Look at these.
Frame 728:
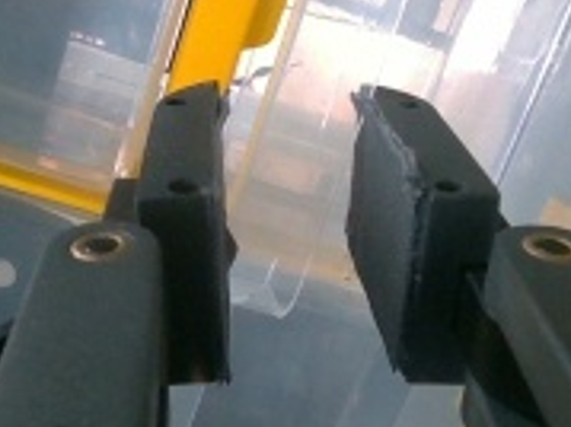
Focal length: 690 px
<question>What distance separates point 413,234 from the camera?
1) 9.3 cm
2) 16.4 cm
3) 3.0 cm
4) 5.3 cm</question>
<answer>1)</answer>
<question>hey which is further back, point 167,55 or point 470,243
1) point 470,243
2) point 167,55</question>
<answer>2)</answer>
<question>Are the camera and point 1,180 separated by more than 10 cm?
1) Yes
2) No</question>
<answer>1)</answer>
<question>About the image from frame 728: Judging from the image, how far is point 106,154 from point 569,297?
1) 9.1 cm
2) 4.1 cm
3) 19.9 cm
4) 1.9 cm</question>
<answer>1)</answer>
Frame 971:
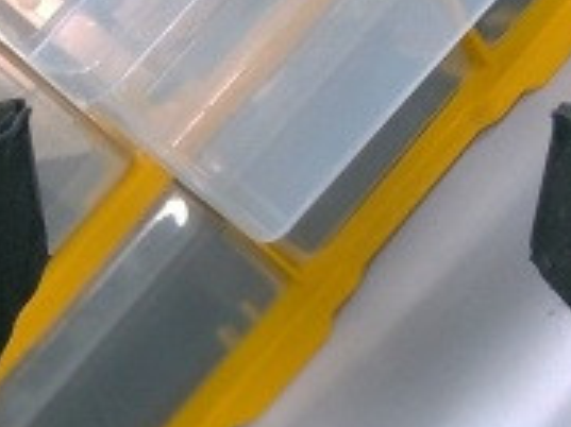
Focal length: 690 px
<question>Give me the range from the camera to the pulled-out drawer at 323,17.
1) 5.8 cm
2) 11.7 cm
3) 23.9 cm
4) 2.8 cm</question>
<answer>3)</answer>
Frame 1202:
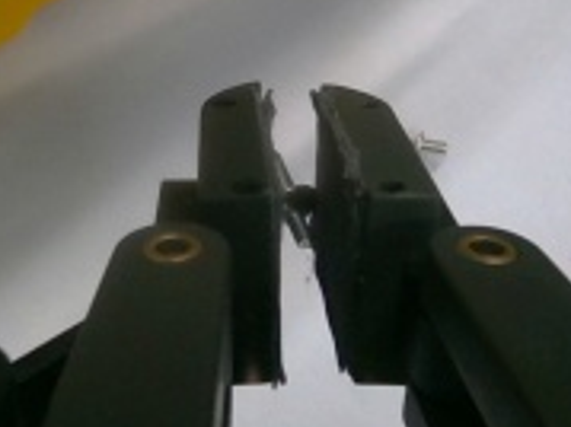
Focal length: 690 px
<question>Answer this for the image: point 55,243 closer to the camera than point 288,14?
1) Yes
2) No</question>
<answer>1)</answer>
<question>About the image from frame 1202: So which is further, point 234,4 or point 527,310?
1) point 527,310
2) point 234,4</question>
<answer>2)</answer>
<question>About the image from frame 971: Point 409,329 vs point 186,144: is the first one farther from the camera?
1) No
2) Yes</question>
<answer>2)</answer>
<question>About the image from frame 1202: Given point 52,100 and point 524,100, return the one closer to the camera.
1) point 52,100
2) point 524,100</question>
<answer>1)</answer>
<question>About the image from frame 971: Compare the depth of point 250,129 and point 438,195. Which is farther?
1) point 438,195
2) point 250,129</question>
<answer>1)</answer>
